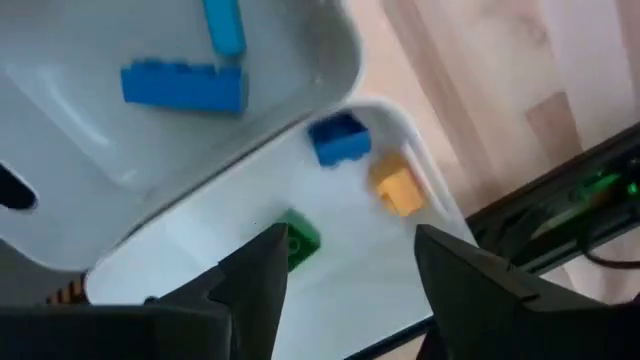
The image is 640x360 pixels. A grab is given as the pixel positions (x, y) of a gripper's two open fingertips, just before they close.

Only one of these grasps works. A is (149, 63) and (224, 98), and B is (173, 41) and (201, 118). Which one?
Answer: B

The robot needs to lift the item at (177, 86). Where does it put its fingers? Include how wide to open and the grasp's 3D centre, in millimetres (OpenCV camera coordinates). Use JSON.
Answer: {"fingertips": [[193, 44], [196, 118]], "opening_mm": 44, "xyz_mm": [-81, -60, 198]}

